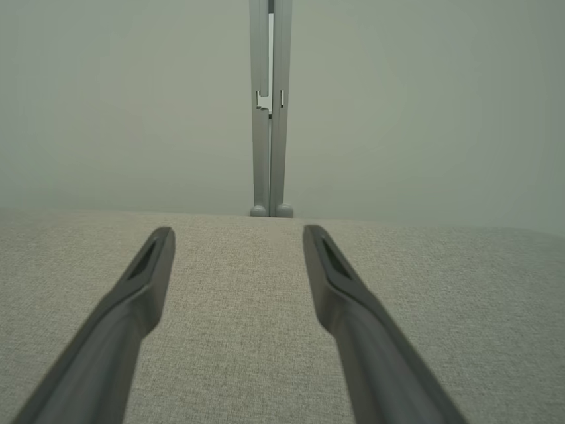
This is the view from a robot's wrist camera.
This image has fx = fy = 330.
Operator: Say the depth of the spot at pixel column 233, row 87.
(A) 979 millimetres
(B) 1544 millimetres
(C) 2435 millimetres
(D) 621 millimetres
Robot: (D)
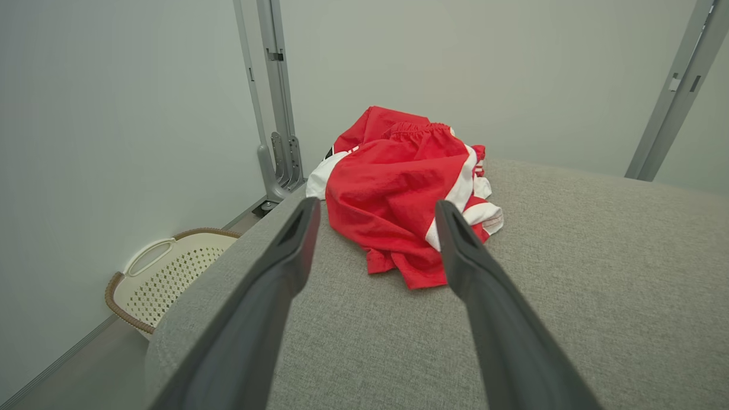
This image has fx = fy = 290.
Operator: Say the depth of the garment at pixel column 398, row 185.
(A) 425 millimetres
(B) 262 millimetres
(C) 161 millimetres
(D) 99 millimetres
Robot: (B)
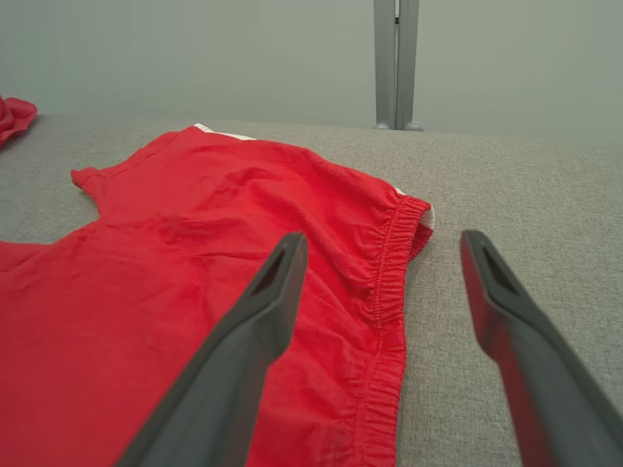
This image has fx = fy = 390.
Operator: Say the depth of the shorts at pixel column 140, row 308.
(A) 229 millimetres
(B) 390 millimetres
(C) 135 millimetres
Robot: (A)
